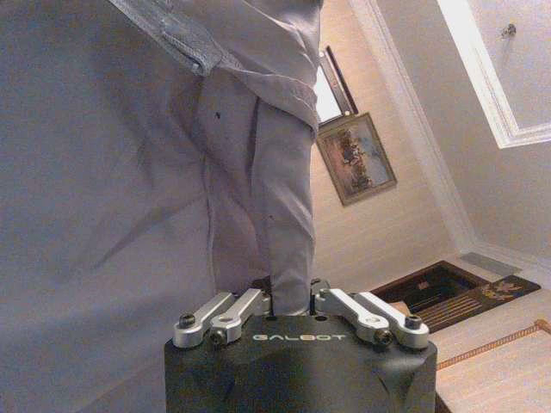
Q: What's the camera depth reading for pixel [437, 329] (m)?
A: 2.46 m.
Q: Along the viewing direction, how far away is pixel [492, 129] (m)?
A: 2.55 m.
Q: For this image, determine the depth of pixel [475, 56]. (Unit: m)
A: 2.49 m.
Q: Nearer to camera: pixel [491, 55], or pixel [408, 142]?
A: Pixel [491, 55].
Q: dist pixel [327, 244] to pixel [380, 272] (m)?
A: 0.66 m.
